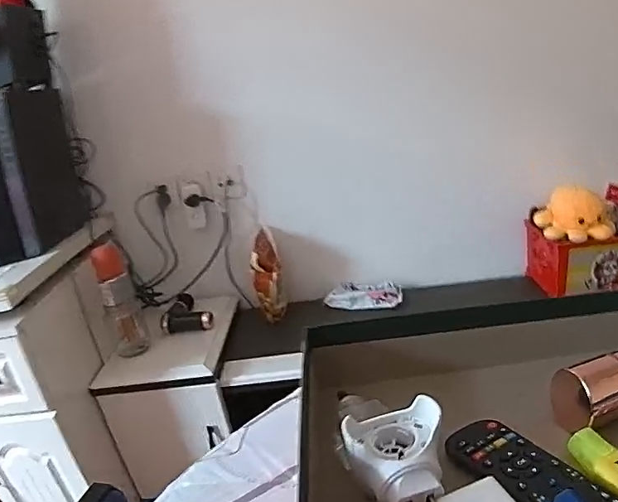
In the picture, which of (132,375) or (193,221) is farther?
(193,221)

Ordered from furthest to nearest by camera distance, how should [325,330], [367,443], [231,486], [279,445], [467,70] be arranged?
[467,70]
[325,330]
[279,445]
[231,486]
[367,443]

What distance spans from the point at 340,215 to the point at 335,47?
43.2 centimetres

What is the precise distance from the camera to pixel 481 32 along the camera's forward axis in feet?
3.834

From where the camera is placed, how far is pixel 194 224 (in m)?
1.308

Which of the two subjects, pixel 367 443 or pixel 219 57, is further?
pixel 219 57

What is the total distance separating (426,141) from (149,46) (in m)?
0.740

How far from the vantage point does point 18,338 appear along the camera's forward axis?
81.4 centimetres

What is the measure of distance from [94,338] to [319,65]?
0.837 m

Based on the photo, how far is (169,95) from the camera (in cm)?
122.5

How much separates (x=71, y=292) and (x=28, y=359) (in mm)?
225

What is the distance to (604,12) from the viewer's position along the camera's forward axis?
112.7 cm

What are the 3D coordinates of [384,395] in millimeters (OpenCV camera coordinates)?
(57, 108, 370)

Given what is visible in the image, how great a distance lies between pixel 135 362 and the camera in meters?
1.096

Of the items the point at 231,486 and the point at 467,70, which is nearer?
the point at 231,486

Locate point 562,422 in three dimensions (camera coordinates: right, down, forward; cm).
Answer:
(17.2, 11.1, 30.1)

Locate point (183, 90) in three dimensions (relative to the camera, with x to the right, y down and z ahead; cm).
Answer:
(-31.5, -41.2, 122.2)

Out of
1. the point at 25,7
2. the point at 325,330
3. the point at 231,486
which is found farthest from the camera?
the point at 25,7

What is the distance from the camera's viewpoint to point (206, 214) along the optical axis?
130.5 centimetres

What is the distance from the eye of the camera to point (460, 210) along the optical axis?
130.6 centimetres

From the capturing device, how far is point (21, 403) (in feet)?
2.816

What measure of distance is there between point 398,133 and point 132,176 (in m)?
0.689

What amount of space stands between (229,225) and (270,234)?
10.8 centimetres
